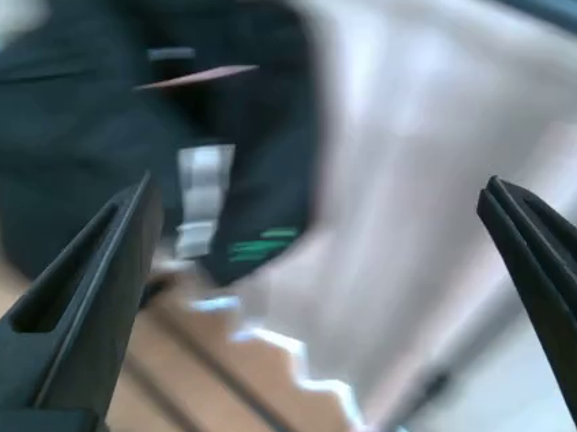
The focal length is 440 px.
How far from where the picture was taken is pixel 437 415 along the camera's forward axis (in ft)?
3.400

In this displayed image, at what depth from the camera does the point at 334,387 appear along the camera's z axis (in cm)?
127.3

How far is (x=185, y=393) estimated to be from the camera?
1208 millimetres

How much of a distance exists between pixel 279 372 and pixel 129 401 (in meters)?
0.417

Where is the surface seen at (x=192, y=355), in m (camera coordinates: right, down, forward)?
(-0.280, 0.407, 1.280)

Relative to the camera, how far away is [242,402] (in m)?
1.215

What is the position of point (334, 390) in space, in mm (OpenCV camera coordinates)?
(131, 507, 1273)

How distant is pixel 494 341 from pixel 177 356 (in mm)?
863

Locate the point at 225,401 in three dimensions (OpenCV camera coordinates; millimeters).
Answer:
(-175, 513, 1210)

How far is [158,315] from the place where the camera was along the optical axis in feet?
4.406

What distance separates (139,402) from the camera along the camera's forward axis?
117.9cm

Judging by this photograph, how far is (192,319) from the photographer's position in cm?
135.0

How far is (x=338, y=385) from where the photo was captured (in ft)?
4.106

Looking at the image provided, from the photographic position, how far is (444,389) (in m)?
0.961

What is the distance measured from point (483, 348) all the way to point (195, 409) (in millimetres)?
769
